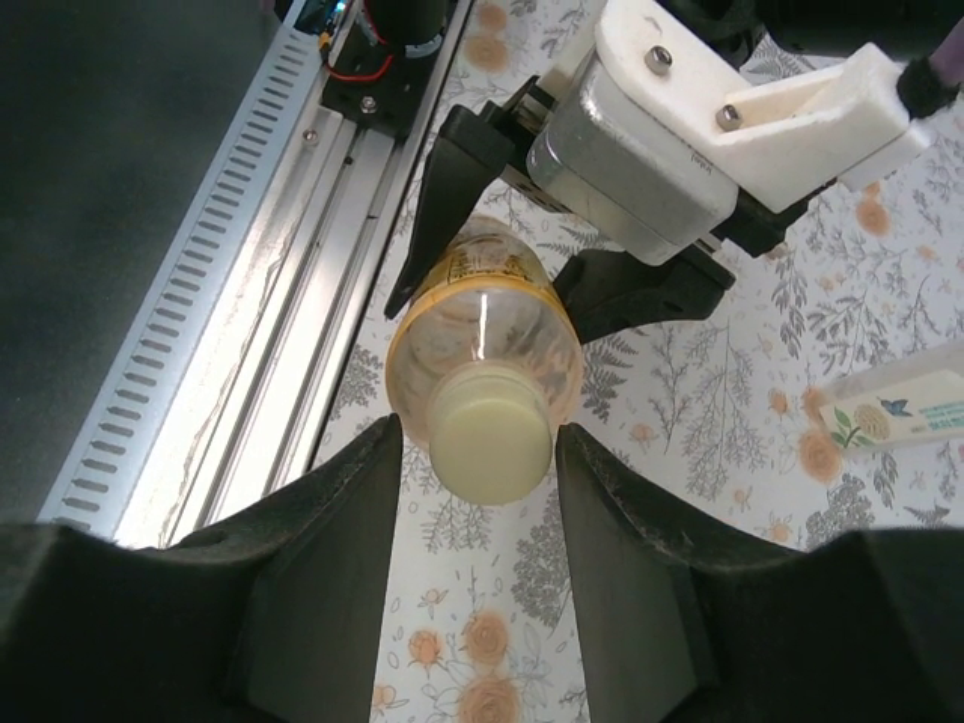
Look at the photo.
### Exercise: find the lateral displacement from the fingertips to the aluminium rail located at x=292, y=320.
128 mm to the left.

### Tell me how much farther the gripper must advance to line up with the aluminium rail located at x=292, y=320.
194 mm more.

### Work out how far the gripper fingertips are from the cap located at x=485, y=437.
About 7 mm straight-line.

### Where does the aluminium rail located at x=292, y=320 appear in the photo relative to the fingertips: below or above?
In the photo, the aluminium rail located at x=292, y=320 is above the fingertips.

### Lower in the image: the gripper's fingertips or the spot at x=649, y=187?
In the image, the gripper's fingertips appear lower than the spot at x=649, y=187.

